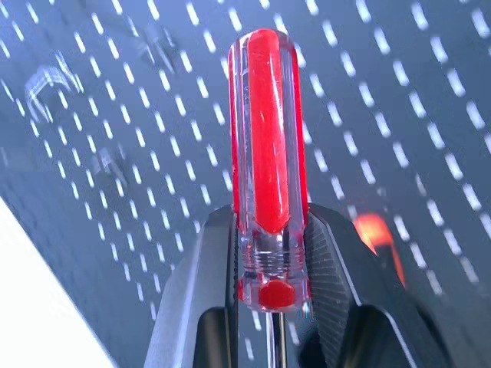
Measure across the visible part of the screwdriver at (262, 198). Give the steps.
Actual size ~ 2.3 cm
Edge pixels: (233, 200), (307, 196)
Size in the image = sqrt((307 - 233)**2 + (200 - 196)**2) = 74 px
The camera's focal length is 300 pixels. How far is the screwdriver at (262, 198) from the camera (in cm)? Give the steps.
Depth = focal length * actual size / size in the image = 300 * 2.3 / 74 = 9.3 cm
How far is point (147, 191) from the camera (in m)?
0.225
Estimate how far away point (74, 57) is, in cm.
22.0
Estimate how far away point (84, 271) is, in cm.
26.4
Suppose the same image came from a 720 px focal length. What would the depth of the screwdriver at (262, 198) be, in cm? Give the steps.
Depth = focal length * actual size / size in the image = 720 * 2.3 / 74 = 22.4 cm
